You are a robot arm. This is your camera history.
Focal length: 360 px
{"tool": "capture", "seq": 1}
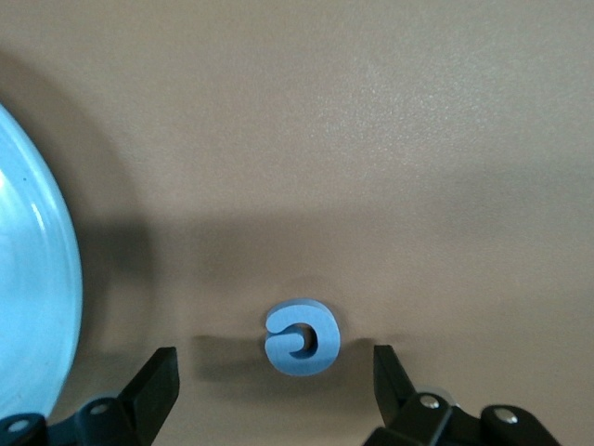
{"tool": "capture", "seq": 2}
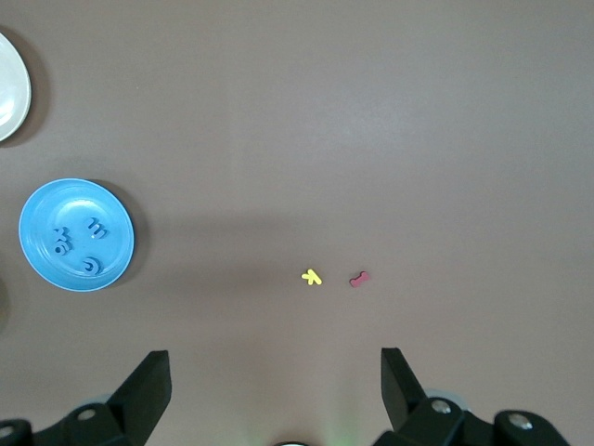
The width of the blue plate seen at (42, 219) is 0.195 meters.
